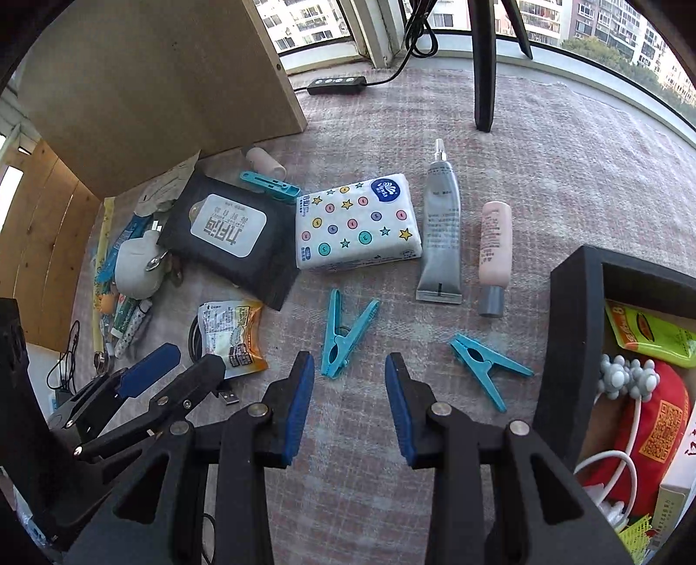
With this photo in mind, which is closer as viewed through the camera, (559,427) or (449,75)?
(559,427)

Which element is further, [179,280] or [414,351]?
[179,280]

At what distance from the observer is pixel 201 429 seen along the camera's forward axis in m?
0.07

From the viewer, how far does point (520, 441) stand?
0.06 metres

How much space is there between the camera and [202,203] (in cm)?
19.9

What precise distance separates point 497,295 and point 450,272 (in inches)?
1.29

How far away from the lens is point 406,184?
0.16 metres

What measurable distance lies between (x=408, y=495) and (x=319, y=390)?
0.09m

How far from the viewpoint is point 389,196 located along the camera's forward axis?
15.2 cm

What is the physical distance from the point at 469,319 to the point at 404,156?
132 mm

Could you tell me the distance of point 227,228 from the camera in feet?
0.63

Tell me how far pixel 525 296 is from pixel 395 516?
0.17 metres

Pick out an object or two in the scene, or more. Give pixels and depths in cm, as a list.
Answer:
- starred tissue pack [357,221]: 15.3 cm
- power strip [337,85]: 21.8 cm
- black open box [573,330]: 10.0 cm
- pink tube [493,252]: 13.7 cm
- teal clothes peg [343,339]: 15.6 cm
- grey tube [442,234]: 15.8 cm

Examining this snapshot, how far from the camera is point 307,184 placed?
207 millimetres

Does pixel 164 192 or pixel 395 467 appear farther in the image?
pixel 164 192

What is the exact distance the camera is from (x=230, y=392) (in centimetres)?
17.7

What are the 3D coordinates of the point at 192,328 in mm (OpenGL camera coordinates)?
(-130, -33, -194)

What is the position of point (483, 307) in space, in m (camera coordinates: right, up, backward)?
(0.076, -0.010, -0.137)
